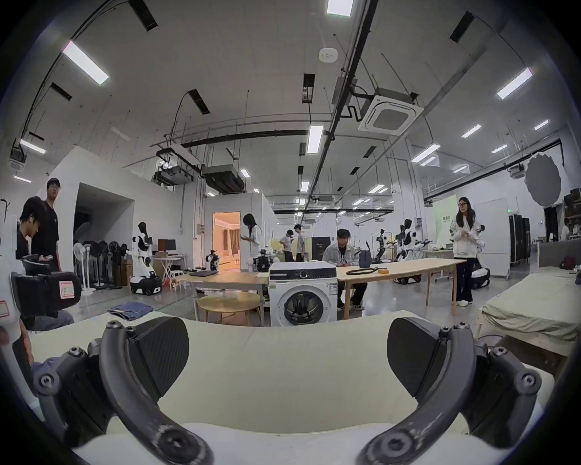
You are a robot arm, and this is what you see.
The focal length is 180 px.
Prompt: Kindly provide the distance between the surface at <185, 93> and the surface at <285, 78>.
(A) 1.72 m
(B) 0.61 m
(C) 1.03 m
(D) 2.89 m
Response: (D)

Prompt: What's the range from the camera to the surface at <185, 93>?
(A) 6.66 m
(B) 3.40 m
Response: (B)

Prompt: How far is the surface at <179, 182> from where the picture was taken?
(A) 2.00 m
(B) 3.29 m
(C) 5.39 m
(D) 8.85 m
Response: (C)

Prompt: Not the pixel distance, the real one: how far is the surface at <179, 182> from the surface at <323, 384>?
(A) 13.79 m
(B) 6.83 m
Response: (B)

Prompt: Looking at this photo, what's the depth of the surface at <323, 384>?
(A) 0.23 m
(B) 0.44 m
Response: (B)

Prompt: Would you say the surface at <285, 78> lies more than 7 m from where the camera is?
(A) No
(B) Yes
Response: (A)

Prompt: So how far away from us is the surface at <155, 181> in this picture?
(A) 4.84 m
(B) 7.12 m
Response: (A)

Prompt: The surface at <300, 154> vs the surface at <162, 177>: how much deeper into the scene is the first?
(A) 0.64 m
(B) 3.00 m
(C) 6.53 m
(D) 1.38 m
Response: (B)

